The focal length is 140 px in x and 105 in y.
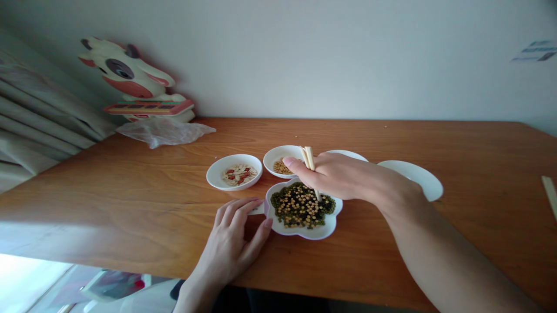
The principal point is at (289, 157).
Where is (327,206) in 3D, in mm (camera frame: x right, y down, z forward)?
(77, 130, 271)

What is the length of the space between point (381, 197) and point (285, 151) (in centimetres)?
23.2

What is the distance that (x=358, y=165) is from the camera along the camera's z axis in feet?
0.508

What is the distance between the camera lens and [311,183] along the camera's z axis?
16.0 cm

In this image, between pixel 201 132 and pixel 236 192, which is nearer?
pixel 236 192

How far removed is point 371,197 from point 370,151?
0.316 m

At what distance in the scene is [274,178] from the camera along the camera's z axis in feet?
1.164

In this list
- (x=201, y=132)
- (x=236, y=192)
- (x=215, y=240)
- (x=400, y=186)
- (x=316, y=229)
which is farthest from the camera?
(x=201, y=132)

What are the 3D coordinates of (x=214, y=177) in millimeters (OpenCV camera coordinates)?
(-166, 60, 300)

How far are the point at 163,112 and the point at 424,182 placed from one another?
2.457 feet

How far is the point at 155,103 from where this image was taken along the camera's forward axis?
48.5cm

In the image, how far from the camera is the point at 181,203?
0.301 meters

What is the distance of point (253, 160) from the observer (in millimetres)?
320

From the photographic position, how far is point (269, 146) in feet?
1.423

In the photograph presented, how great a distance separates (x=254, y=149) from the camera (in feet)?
1.394

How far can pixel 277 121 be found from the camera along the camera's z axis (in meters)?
0.550

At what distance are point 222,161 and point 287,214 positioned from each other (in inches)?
8.27

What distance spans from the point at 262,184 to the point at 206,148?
25.8 cm

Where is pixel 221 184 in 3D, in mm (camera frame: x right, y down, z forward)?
(-154, 83, 305)

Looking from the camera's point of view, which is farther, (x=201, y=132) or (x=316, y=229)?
(x=201, y=132)

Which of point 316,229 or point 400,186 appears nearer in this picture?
point 400,186

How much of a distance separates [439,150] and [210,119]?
2.642ft

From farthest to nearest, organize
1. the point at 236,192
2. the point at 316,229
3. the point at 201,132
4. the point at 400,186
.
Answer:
the point at 201,132 → the point at 236,192 → the point at 316,229 → the point at 400,186
